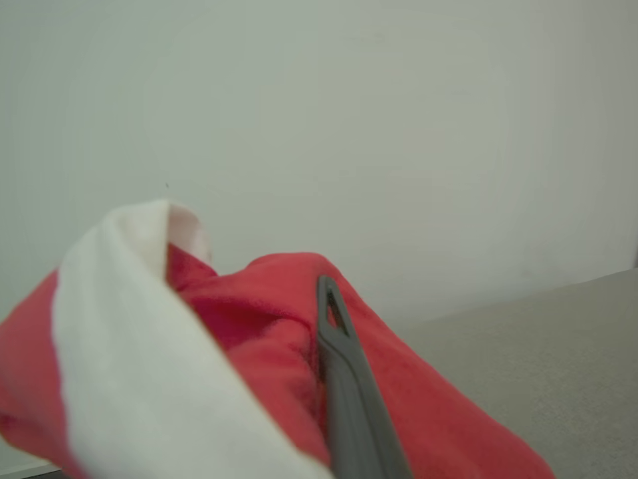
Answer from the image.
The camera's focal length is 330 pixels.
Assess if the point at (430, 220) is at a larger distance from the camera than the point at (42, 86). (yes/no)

yes

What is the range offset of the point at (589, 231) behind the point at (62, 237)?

33.1 cm

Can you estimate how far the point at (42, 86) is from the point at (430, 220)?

76.6 cm

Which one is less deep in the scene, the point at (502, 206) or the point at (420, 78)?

the point at (420, 78)

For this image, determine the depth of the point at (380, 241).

73.0 cm

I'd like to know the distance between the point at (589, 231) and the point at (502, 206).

33.5 cm

